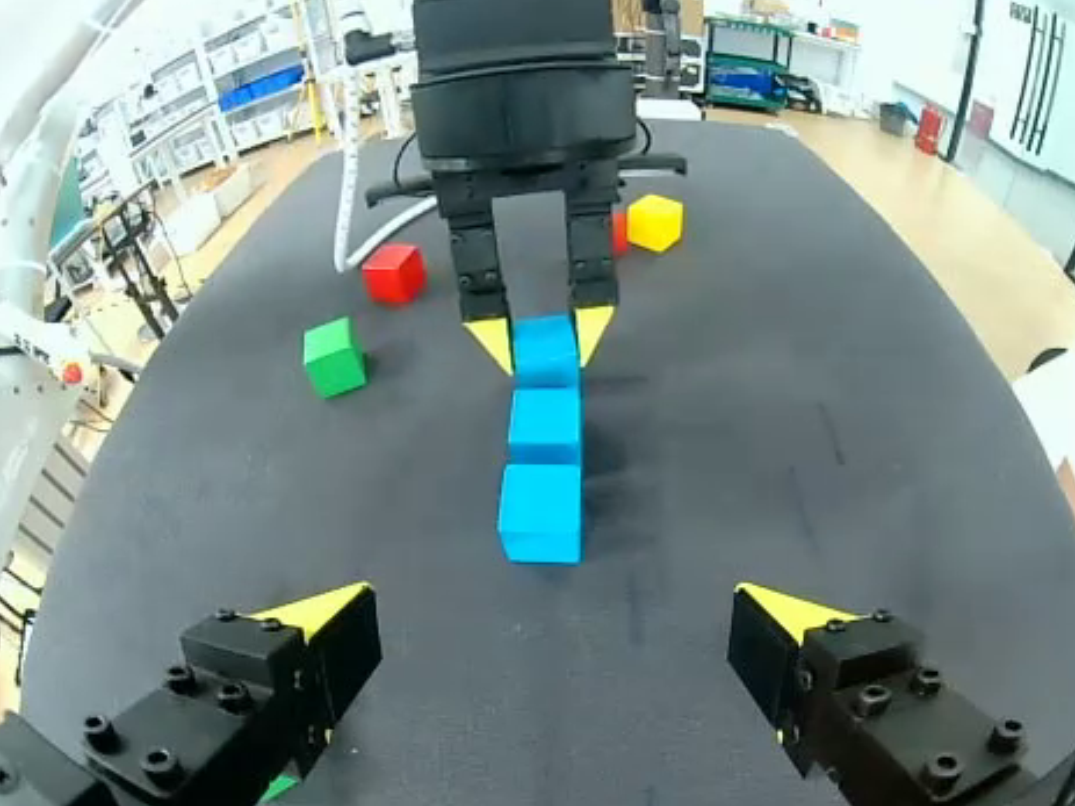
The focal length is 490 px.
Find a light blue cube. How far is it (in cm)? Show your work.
Position in the image: (544, 414)
Endpoints: (511, 425), (581, 425)
Apparent size = 581 − 511 = 70 px
Real size ≈ 2.9 cm
Distance = focal length × real size / apparent size = 490 × 2.9 / 70 = 20.3 cm
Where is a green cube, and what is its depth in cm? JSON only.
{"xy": [333, 349], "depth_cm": 24.6}
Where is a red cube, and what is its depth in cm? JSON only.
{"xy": [395, 272], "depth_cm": 29.7}
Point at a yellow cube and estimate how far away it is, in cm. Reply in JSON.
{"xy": [658, 217], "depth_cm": 32.7}
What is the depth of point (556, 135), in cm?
11.1
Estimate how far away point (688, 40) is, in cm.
268.7
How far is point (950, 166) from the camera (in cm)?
274.2
